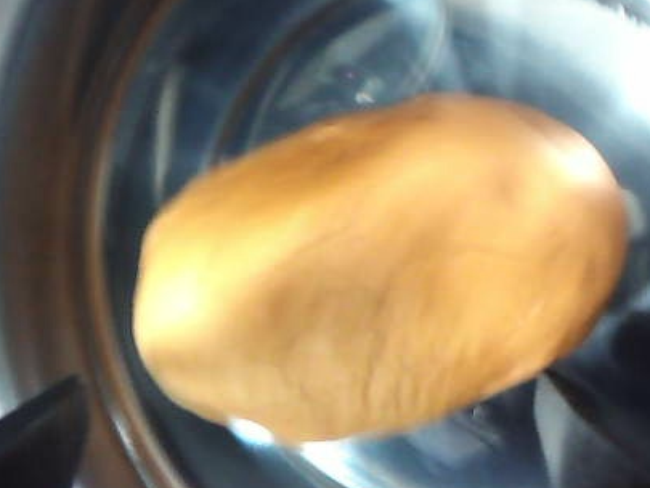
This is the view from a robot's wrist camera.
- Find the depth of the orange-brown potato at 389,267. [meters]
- 0.110 m.
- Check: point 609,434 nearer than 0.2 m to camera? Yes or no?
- Yes.
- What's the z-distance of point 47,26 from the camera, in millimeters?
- 159 mm.
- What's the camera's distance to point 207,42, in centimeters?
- 17.4 cm.
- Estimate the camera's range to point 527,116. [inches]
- 4.6 in.
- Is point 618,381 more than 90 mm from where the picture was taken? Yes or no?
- Yes.
